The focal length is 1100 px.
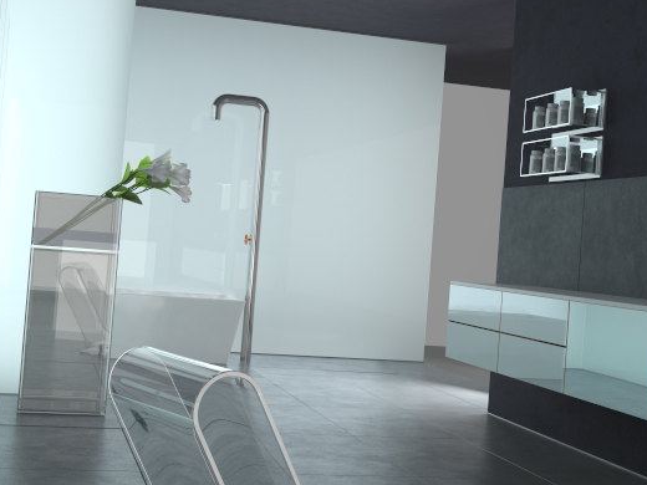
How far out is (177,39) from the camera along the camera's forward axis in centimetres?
1225

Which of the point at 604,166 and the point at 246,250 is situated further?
the point at 246,250

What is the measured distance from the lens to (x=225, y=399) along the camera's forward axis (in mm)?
3501

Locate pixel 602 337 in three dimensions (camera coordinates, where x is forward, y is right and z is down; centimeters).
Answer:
(591, 149, 51)

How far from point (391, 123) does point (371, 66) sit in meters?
0.71

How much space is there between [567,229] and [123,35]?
3.61 metres

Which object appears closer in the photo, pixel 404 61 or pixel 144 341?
pixel 144 341

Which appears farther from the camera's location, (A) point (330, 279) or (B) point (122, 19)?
(A) point (330, 279)

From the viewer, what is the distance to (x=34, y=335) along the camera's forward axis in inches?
292

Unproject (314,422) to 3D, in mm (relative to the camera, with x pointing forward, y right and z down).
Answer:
(7958, -67, 1289)

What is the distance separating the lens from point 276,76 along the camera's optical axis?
12.5 m

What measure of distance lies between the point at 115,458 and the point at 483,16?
697 cm

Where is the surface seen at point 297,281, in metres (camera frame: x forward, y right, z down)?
(12.64, -0.29, 0.45)

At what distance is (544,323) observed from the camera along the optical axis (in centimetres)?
659

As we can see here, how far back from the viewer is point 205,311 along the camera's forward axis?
36.7ft

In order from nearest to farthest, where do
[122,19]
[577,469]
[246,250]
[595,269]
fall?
1. [577,469]
2. [595,269]
3. [122,19]
4. [246,250]

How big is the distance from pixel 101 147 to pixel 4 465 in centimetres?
315

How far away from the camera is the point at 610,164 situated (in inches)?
293

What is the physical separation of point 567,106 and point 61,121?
3.71 m

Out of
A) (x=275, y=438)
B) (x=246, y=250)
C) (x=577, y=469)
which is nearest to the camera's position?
(x=275, y=438)

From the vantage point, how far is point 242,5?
11.8m

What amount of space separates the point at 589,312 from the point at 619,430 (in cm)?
139

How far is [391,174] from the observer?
1291 cm
